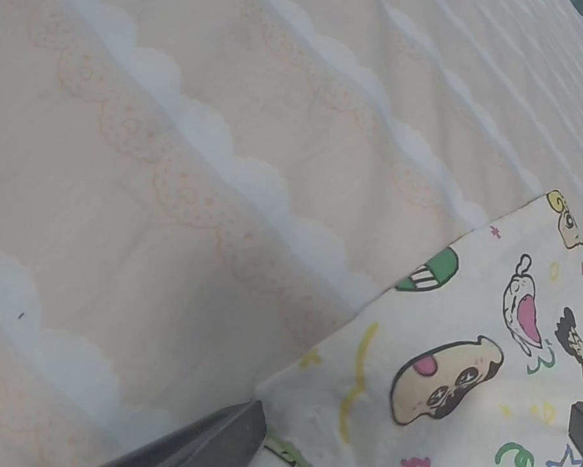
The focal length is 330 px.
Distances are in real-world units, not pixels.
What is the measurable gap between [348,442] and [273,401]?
0.027m

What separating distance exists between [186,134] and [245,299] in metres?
0.058

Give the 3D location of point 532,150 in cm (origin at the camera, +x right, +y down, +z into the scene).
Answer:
(17.6, -6.7, 20.5)

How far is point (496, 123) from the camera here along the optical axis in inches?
7.63

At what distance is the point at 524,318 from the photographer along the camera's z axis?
134 millimetres

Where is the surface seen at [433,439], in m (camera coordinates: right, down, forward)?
(0.046, 0.075, 0.101)

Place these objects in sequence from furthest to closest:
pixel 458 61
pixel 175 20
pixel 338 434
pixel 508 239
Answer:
1. pixel 458 61
2. pixel 508 239
3. pixel 175 20
4. pixel 338 434

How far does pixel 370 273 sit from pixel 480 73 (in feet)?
0.622

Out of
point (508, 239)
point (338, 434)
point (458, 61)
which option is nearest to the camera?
point (338, 434)

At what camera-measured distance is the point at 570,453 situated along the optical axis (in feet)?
0.376

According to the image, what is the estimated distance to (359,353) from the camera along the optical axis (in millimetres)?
105

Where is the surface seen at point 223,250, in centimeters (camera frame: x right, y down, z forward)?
(-2.1, 0.5, 10.9)

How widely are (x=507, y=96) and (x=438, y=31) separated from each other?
7.6cm

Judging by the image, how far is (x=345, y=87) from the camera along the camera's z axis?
0.149 meters

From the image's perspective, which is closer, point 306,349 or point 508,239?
point 306,349

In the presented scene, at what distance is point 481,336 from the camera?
0.120m

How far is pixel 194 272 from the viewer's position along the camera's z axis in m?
0.104

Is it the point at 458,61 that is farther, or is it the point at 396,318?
the point at 458,61

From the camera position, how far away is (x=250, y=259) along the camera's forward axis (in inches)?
4.35

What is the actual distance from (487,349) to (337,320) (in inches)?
2.66

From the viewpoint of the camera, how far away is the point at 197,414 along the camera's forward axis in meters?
0.090

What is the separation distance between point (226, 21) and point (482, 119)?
161 mm

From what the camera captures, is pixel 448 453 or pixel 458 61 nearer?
pixel 448 453
